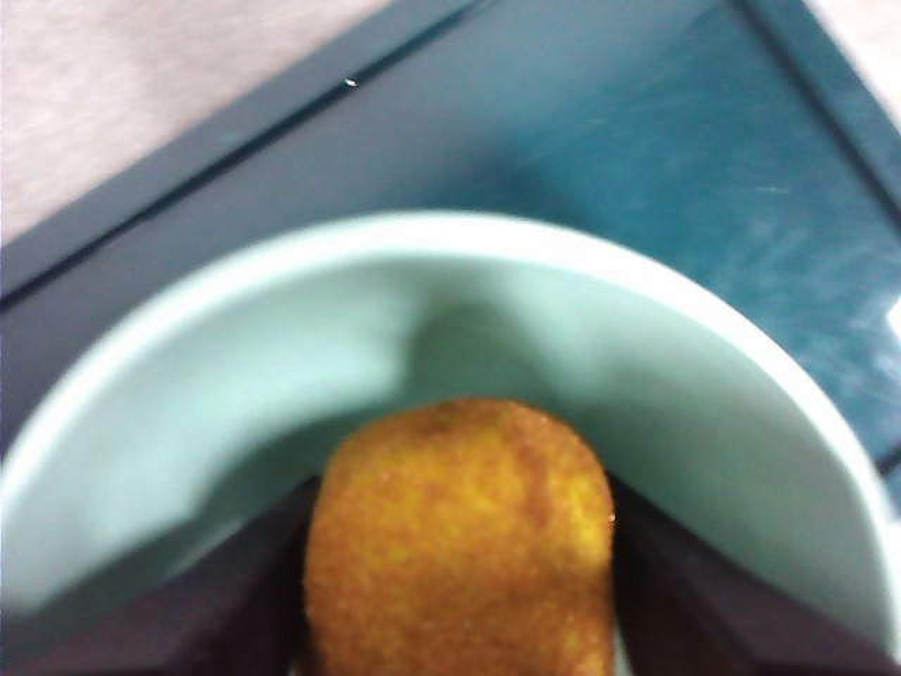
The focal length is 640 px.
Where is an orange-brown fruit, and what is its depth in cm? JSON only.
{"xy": [458, 520], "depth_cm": 8.7}
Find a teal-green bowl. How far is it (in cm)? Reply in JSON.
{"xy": [169, 352], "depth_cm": 10.0}
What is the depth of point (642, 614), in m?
0.096
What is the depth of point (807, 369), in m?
0.149
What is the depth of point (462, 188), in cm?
14.7
